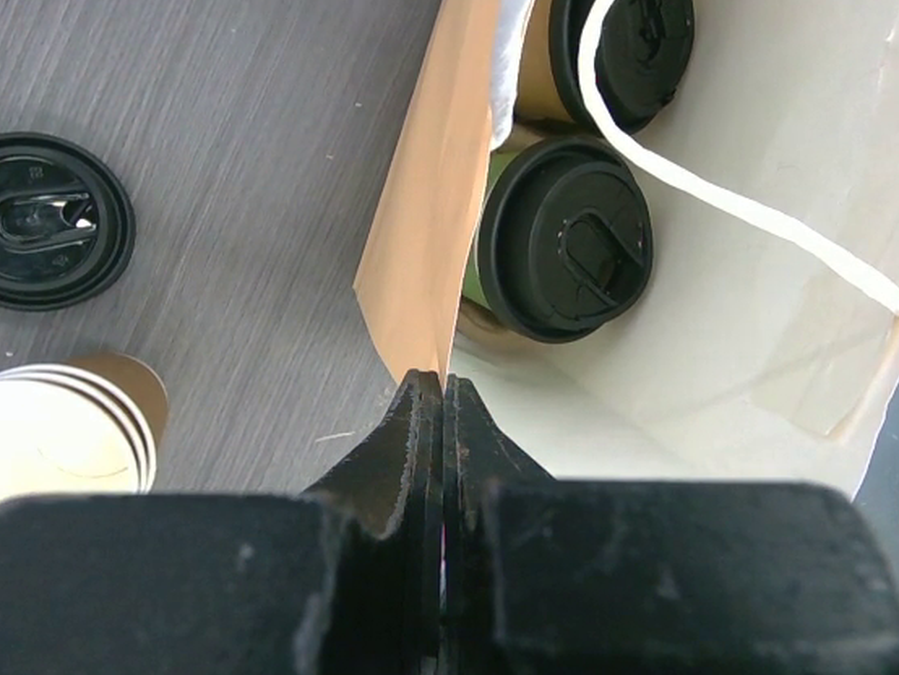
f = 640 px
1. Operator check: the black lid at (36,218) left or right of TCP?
Left
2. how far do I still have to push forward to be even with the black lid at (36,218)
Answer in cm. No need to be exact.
15 centimeters
